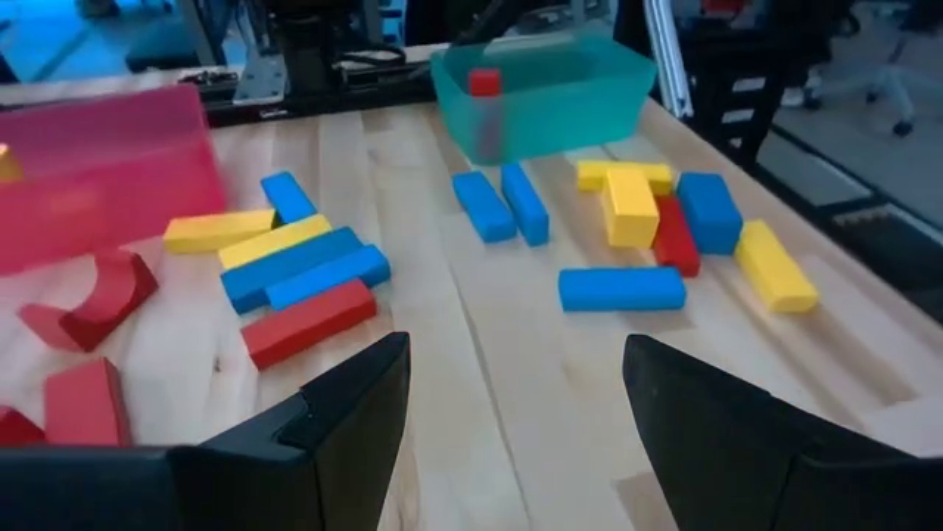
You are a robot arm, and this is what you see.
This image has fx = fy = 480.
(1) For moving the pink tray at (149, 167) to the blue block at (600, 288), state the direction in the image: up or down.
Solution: Down.
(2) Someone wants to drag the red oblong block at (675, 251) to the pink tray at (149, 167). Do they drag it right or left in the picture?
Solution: Left.
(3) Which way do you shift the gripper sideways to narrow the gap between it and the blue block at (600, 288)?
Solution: Right.
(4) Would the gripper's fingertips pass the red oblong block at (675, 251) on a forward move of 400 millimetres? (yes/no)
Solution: Yes.
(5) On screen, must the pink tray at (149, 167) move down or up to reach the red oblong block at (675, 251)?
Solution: Down.
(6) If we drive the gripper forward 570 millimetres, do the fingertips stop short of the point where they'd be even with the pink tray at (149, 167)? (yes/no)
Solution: No.
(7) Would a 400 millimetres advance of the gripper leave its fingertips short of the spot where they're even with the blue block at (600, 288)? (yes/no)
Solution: No.
